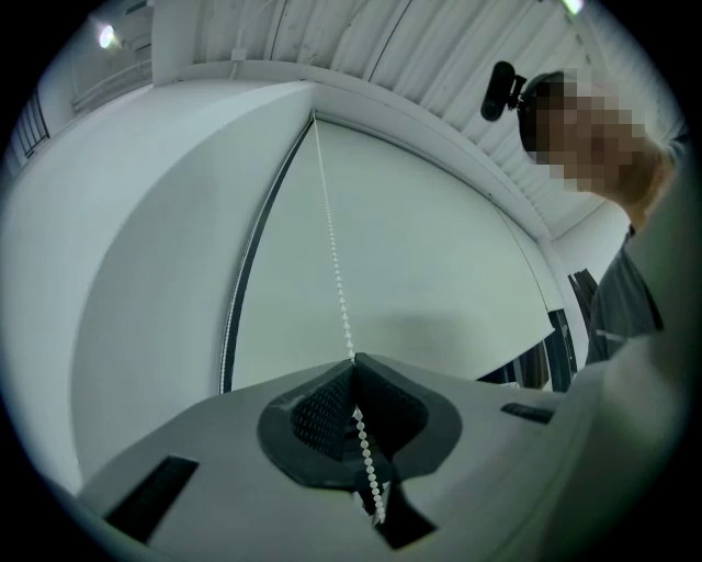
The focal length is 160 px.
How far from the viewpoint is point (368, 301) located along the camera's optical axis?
1.011ft

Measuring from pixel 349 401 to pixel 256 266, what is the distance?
0.862 feet

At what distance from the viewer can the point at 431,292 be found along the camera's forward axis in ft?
1.237

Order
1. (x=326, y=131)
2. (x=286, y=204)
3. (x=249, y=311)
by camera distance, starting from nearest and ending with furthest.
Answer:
(x=249, y=311)
(x=286, y=204)
(x=326, y=131)

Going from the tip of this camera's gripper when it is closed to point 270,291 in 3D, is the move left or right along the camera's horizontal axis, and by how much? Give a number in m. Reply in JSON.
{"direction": "left", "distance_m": 0.142}

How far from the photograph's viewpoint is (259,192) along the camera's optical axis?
31.3 centimetres

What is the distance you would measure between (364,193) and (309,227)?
24.2 cm

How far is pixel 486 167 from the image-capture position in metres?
1.040

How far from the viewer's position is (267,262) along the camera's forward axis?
276mm

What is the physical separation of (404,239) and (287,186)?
34.4 cm

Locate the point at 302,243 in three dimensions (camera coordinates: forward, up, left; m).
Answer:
(0.319, 0.073, 0.100)

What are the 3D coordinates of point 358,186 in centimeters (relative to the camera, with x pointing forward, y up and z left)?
(48.7, 29.9, -2.0)

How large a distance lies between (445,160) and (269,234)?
1.380 meters

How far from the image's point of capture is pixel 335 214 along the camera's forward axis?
38.7cm

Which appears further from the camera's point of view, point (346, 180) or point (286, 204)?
point (346, 180)

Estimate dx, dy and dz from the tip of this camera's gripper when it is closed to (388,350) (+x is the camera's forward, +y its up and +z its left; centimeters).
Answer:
(16.5, -7.3, -5.7)

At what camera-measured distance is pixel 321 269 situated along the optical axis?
1.006ft

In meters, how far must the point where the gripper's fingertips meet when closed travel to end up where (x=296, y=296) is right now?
0.188

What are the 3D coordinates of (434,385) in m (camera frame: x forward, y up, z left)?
(0.061, -0.047, -0.037)

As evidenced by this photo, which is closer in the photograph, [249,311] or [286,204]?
[249,311]

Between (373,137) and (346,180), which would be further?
(373,137)

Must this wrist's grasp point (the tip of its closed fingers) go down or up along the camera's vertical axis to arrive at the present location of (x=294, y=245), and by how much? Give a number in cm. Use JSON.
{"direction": "up", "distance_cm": 12.0}

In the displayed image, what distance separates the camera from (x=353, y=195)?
1.477ft

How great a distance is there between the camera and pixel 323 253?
325 mm

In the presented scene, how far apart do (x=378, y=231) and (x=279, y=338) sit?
33.5 cm

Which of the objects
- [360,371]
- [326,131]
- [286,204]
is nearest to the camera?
[360,371]

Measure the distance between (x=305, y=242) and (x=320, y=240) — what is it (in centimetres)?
3.2
